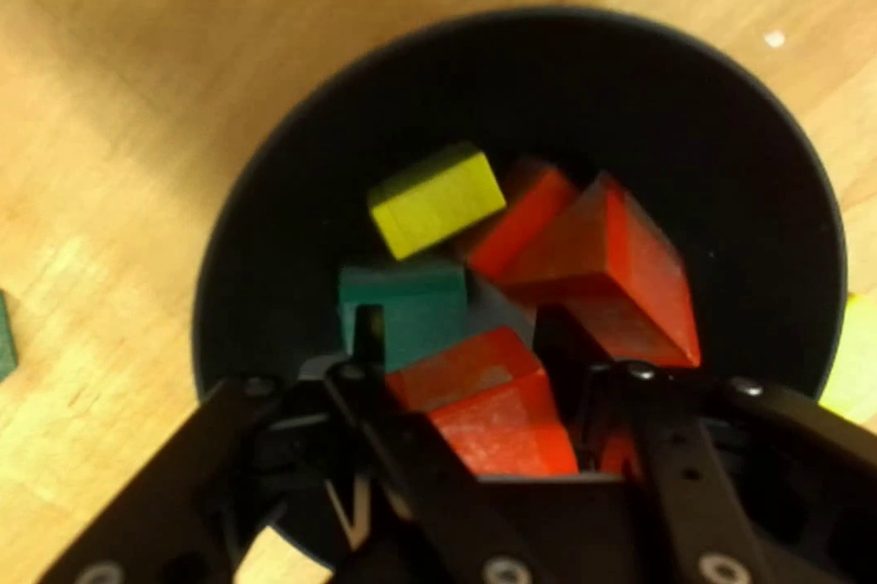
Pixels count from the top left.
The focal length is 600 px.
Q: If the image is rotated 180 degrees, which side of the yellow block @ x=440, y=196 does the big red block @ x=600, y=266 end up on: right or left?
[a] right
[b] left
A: b
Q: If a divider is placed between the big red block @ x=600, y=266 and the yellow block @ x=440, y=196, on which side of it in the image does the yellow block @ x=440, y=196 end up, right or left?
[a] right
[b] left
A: b
